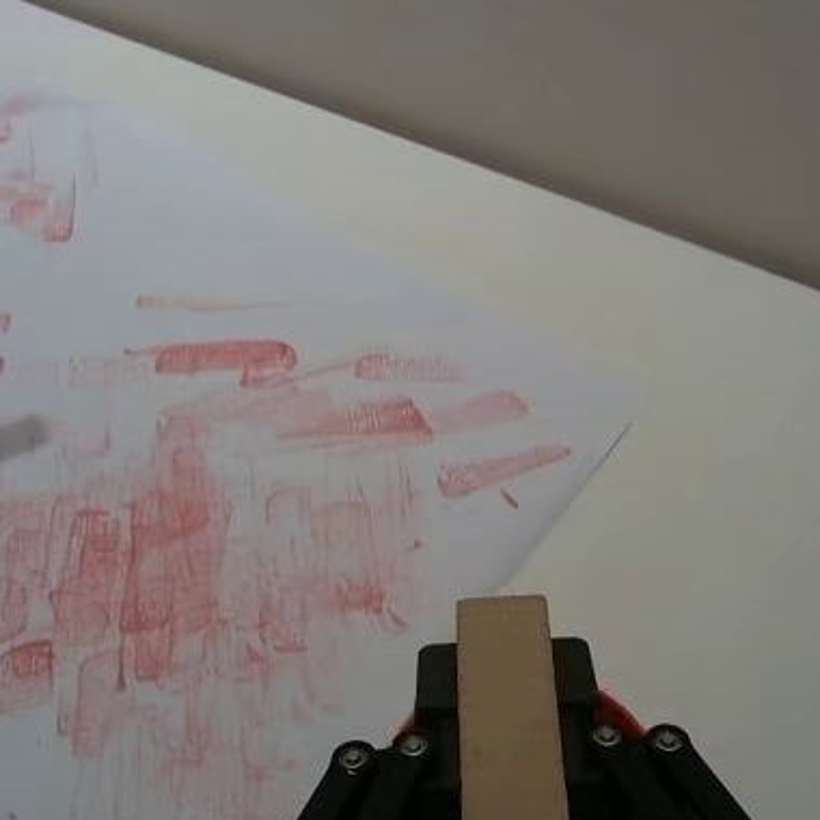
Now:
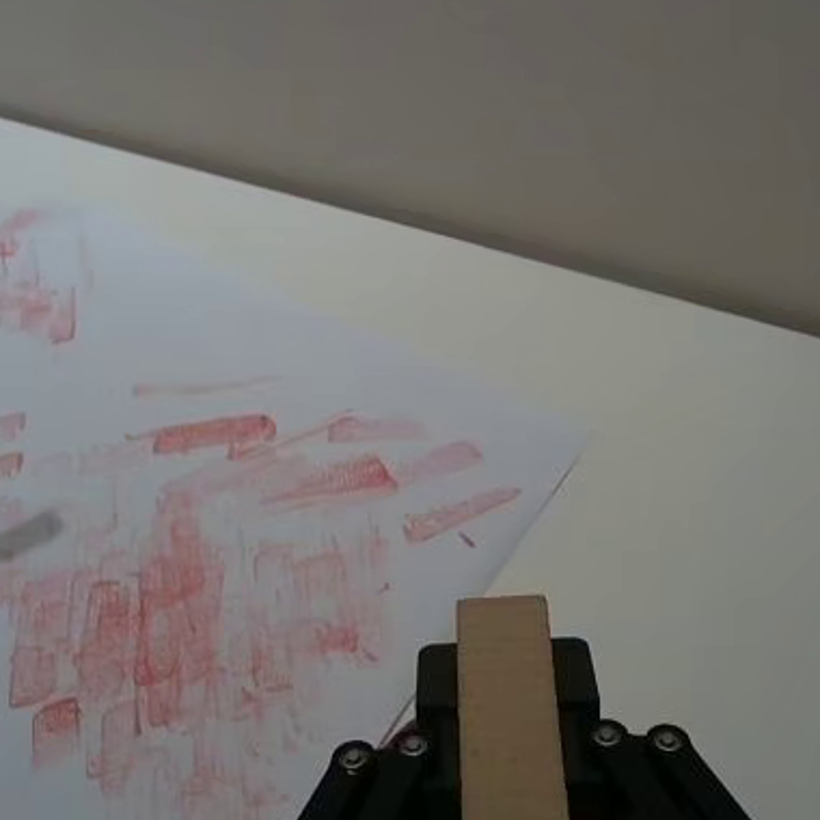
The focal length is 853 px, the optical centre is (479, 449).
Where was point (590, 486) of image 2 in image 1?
[645, 452]
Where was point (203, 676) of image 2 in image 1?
[202, 627]
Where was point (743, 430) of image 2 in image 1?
[812, 407]
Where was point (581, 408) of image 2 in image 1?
[636, 368]
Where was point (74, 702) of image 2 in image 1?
[48, 645]
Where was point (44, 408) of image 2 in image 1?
[31, 311]
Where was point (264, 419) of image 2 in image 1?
[282, 347]
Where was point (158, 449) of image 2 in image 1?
[161, 368]
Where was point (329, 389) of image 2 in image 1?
[357, 320]
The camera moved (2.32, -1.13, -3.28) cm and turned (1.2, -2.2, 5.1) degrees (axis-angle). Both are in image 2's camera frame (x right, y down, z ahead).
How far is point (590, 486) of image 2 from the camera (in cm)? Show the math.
Match in image 1: (645, 452)
Lens distortion: small
Without the rotation = (645, 452) rotated by (-1.2, 2.2, -5.1) degrees = (680, 454)
Disparity in x = 680 - 590 = 90 px
Pixels from centre = 680 - 479 = 201 px
Depth = (focal length * move right - pixels from centre * move ahead) / disparity = (853 * 2.32 - 201 * (-3.28)) / 90 = (1978.96 - (-659.28)) / 90 = 2638.24 / 90 = 29.3 cm
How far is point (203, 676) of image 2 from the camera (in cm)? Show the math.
Match in image 1: (202, 627)
Lens distortion: small
Without the rotation = (202, 627) rotated by (-1.2, 2.2, -5.1) degrees = (254, 666)
Disparity in x = 254 - 203 = 51 px
Pixels from centre = 254 - 479 = -225 px
Depth = (focal length * move right - pixels from centre * move ahead) / disparity = (853 * 2.32 - (-225) * (-3.28)) / 51 = (1978.96 - 738) / 51 = 1240.96 / 51 = 24.3 cm
